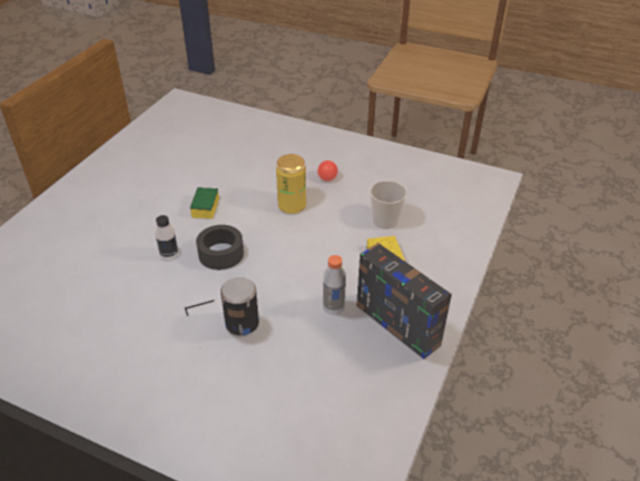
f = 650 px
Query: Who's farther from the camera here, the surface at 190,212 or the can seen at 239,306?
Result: the surface at 190,212
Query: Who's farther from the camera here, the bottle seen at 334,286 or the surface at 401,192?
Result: the surface at 401,192
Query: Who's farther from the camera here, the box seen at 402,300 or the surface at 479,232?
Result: the surface at 479,232
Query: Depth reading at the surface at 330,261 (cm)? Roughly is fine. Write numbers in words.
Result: one hundred thirty-four centimetres
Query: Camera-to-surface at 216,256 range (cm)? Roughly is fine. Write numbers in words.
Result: one hundred forty-nine centimetres
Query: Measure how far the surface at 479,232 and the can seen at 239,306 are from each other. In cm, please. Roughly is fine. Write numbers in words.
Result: sixty-six centimetres
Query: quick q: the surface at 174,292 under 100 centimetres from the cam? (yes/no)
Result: no
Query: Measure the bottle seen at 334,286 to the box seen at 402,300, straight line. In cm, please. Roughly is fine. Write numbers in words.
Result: fifteen centimetres
